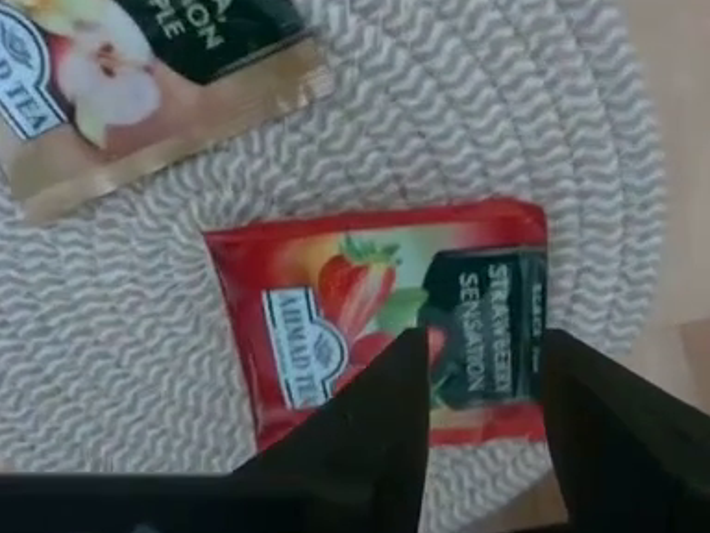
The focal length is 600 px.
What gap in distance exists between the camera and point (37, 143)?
140 millimetres

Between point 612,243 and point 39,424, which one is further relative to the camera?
point 39,424

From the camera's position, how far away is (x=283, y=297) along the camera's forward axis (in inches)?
5.68

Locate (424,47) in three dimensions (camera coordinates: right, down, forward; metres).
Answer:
(0.015, -0.045, 0.122)

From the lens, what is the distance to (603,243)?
132 mm

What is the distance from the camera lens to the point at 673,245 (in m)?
0.137

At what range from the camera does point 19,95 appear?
0.446 feet

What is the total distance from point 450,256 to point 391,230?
0.015 meters

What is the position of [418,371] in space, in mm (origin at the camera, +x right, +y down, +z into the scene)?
(10, 15, 89)

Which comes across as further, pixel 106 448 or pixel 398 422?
pixel 106 448

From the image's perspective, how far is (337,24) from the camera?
0.403ft

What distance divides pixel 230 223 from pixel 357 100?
0.041m

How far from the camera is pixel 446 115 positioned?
0.127m

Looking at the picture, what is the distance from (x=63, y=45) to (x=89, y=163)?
25mm

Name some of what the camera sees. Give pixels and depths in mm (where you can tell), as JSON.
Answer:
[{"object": "red strawberry sachet", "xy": [387, 321]}, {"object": "beige vanilla sachet", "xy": [111, 37], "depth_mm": 129}]

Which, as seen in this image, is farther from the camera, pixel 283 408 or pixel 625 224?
pixel 283 408

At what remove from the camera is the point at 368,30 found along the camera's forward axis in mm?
122

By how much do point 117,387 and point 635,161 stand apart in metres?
0.139
